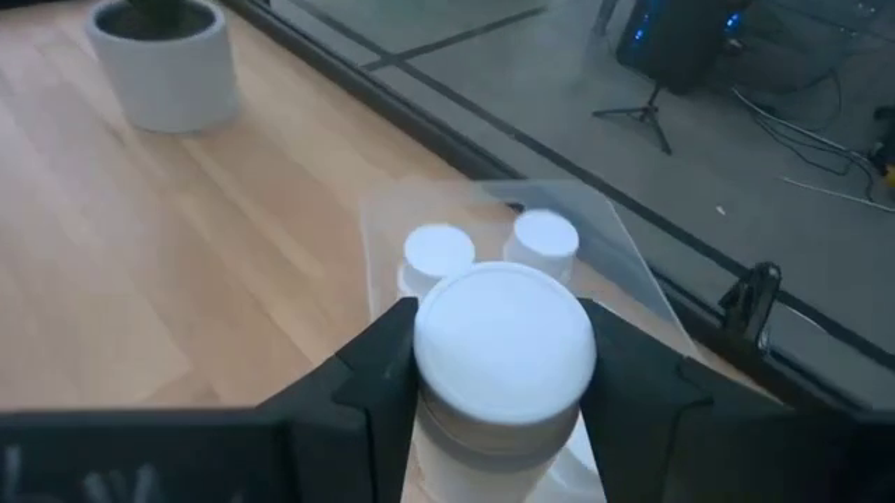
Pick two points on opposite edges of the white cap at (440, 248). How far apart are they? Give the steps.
Real span ≈ 3.9 cm
Edge pixels: (399, 274), (464, 234)
Span in the image = √((464 - 399)² + (274 - 234)²) = 76 px
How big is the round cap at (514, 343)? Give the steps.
Real span ≈ 3.4 cm
Edge pixels: (414, 343), (595, 343)
Span in the image = 595 - 414 = 181 px
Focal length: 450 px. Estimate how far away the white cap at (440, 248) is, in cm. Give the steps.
Distance from the camera = focal length × real span / span in the image = 450 × 3.9 / 76 = 23.1 cm
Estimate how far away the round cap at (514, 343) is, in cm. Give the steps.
Distance from the camera = focal length × real span / span in the image = 450 × 3.4 / 181 = 8.5 cm
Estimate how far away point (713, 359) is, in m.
0.297
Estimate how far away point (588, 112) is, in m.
2.271
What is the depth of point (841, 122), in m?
2.465
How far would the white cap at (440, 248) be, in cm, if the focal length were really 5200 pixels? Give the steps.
Distance from the camera = focal length × real span / span in the image = 5200 × 3.9 / 76 = 266.8 cm
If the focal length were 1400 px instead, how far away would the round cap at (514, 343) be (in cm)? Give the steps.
Distance from the camera = focal length × real span / span in the image = 1400 × 3.4 / 181 = 26.3 cm
